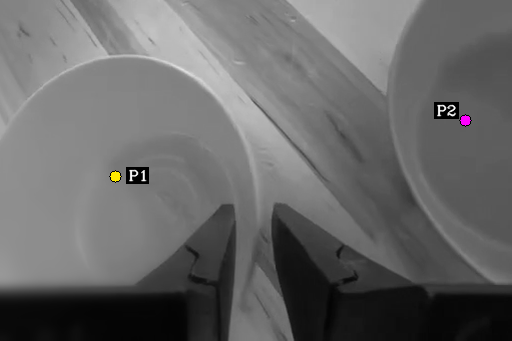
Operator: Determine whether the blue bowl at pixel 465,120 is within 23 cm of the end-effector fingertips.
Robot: yes
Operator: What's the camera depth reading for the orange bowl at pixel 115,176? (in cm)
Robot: 15.1
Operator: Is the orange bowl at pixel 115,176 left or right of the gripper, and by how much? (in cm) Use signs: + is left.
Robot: +6.1
